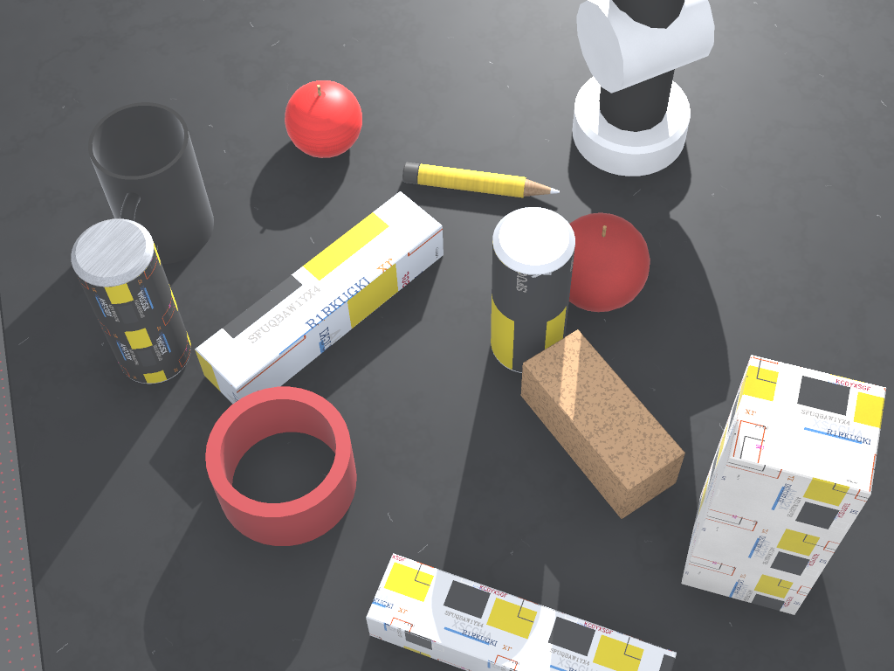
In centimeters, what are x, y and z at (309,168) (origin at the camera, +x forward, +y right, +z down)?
(101.7, -11.0, -13.4)

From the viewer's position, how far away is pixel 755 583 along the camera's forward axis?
31.22 inches

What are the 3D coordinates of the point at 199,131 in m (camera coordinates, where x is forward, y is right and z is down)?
(1.039, -0.202, -0.167)

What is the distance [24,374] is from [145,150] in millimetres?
189

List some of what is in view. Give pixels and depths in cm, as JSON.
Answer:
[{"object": "mug", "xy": [158, 193], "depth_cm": 90.1}, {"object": "can", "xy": [530, 284], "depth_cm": 81.2}]

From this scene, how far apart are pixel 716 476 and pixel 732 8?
0.520 meters

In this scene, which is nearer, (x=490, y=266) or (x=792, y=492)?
(x=792, y=492)

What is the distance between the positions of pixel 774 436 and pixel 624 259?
0.806 feet

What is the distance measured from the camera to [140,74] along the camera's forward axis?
1.074m

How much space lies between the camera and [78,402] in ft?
2.983

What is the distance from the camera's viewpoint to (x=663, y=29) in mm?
897

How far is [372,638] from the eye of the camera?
81.5 centimetres

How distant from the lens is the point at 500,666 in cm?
76.8

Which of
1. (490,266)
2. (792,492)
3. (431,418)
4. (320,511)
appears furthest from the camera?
(490,266)

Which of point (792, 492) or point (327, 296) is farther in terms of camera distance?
point (327, 296)

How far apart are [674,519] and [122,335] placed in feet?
1.282

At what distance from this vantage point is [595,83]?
1011 mm

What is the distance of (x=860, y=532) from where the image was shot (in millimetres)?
846
